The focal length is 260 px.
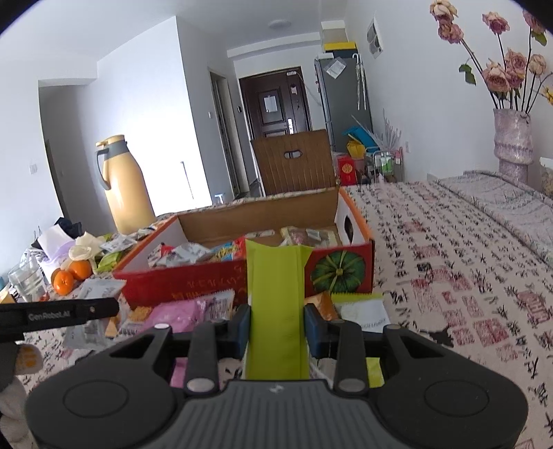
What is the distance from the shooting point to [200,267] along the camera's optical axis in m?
0.270

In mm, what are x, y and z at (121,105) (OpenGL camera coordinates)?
(-1976, 1835, -2438)

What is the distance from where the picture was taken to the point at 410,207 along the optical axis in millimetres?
495

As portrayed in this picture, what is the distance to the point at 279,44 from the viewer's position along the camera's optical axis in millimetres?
3394

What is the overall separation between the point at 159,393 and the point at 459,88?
1.333m

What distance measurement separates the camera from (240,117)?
4.107m

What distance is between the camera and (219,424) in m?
0.043

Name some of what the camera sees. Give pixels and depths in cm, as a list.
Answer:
- green packet (277,294): 13.8 cm

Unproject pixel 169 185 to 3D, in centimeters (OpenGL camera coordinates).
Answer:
(-131.1, 77.7, -286.4)

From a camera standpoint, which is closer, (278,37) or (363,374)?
(363,374)

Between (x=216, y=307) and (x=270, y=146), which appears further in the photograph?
(x=270, y=146)

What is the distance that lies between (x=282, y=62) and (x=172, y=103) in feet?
8.517

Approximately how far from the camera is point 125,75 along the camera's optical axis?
2.247m

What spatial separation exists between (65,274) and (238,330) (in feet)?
1.763

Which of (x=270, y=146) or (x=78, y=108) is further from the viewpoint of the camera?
(x=78, y=108)

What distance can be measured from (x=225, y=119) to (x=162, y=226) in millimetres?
3850

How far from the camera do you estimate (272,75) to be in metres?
3.982

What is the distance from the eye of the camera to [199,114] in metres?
2.674
